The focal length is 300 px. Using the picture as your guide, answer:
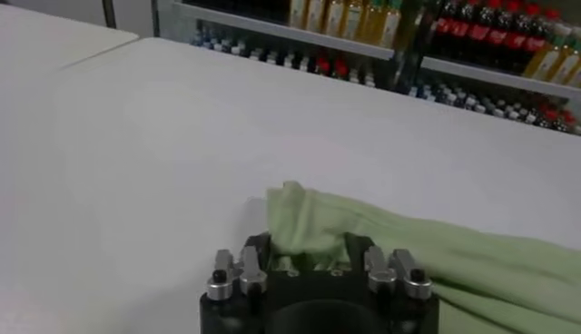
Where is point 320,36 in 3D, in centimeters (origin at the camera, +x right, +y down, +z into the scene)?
(11.6, -51.8, 114.6)

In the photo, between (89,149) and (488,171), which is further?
(488,171)

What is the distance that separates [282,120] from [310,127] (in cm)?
3.9

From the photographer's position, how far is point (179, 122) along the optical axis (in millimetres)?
354

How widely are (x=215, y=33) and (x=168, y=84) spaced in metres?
1.142

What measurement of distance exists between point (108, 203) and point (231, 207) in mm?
98

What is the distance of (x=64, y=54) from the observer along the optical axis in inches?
17.31

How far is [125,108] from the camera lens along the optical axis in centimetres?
35.5

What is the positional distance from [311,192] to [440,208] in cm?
14.4

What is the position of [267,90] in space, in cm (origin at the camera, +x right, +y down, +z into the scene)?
(-3.6, -12.7, 46.8)

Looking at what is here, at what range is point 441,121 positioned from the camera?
496mm

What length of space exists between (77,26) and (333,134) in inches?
20.09

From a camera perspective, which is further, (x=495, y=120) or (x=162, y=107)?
(x=495, y=120)

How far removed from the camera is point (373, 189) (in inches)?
12.60

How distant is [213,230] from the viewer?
0.239 metres

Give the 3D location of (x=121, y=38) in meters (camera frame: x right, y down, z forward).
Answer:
(-0.301, -0.237, 0.528)

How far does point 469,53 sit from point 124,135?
4.237 feet

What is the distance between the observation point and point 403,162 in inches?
14.69

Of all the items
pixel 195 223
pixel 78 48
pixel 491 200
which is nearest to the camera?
pixel 195 223

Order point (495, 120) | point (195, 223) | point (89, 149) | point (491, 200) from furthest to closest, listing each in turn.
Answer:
point (495, 120) > point (491, 200) > point (89, 149) > point (195, 223)

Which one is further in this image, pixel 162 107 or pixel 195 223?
pixel 162 107

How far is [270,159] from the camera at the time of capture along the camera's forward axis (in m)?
0.328

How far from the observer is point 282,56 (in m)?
1.357
